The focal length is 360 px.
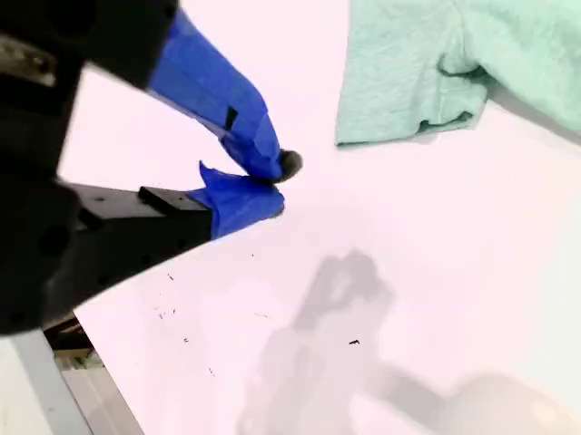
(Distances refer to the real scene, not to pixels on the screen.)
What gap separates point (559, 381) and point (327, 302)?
87 millimetres

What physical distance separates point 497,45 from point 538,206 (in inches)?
2.55

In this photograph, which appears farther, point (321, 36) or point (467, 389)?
point (321, 36)

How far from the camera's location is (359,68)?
177 mm

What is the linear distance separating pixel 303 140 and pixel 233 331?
0.360ft

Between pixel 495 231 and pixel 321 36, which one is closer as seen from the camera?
pixel 495 231

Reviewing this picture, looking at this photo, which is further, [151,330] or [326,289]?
[151,330]

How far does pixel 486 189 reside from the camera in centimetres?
13.0

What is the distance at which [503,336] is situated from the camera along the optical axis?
119 mm

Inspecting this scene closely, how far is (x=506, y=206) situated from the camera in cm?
12.5

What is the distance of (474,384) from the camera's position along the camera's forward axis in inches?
4.78

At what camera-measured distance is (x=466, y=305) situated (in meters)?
0.128

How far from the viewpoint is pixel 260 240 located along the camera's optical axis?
0.640 ft

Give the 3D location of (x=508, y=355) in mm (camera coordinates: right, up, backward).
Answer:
(71, -44, -117)

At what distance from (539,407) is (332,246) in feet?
0.307

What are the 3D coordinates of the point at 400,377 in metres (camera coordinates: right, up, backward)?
(0.041, -0.060, -0.137)

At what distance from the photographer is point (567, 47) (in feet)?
0.399

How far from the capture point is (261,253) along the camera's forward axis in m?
0.192

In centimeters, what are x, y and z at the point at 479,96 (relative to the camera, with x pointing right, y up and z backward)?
(7.2, 4.9, -13.7)

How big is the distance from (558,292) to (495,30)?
0.100 metres

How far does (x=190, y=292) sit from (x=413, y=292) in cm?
14.0
